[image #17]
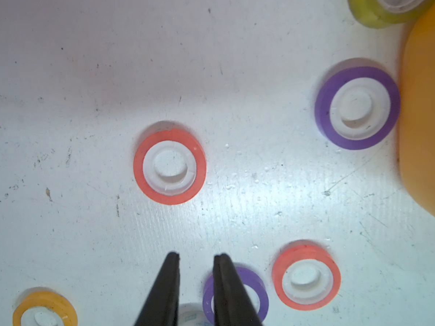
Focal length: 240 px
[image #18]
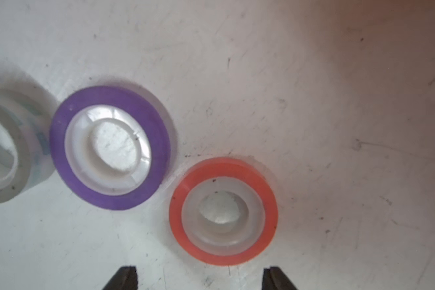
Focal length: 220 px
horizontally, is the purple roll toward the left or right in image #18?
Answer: Left.
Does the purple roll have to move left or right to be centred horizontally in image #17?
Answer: Left.
